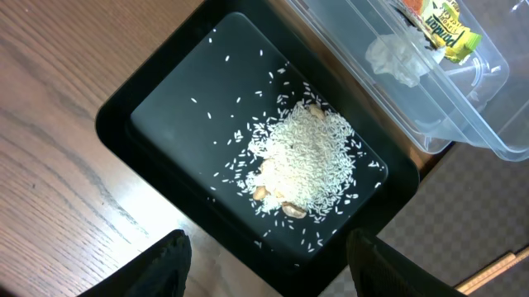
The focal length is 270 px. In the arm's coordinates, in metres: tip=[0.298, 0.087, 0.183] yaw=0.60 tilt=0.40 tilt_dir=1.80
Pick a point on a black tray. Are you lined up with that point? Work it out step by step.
Black tray: pixel (157, 128)
Spot straight below the gripper: (238, 164)
Offset right in the picture ~ -0.081 m
Offset up in the picture ~ 0.038 m
Picture right, in the arm's axes = (cos(yaw), sin(yaw)) = (cos(0.60), sin(0.60)) = (0.825, 0.565)
Picture up, in the arm's axes = (-sin(yaw), cos(yaw)) = (-0.565, 0.825)
Move = offset right * picture right + offset up * picture up = -0.081 * (0.825, 0.565) + 0.038 * (-0.565, 0.825) = (-0.088, -0.014) m
Goal = tip + move = (0.298, 0.087) + (-0.088, -0.014) = (0.210, 0.073) m
Length of the move = sqrt((-0.088)**2 + (-0.014)**2) = 0.089 m
Lined up (within 0.02 m)? 0.089 >= 0.02, so no
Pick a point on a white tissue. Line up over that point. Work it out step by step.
White tissue: pixel (392, 57)
Spot straight below the gripper: (238, 164)
Offset right in the picture ~ 0.135 m
Offset up in the picture ~ 0.104 m
Picture right, in the arm's axes = (cos(yaw), sin(yaw)) = (cos(0.60), sin(0.60)) = (0.825, 0.565)
Picture up, in the arm's axes = (-sin(yaw), cos(yaw)) = (-0.565, 0.825)
Move = offset right * picture right + offset up * picture up = 0.135 * (0.825, 0.565) + 0.104 * (-0.565, 0.825) = (0.053, 0.162) m
Goal = tip + move = (0.298, 0.087) + (0.053, 0.162) = (0.351, 0.249) m
Length of the move = sqrt(0.053**2 + 0.162**2) = 0.170 m
Lined up already (within 0.02 m)? 0.170 >= 0.02, so no
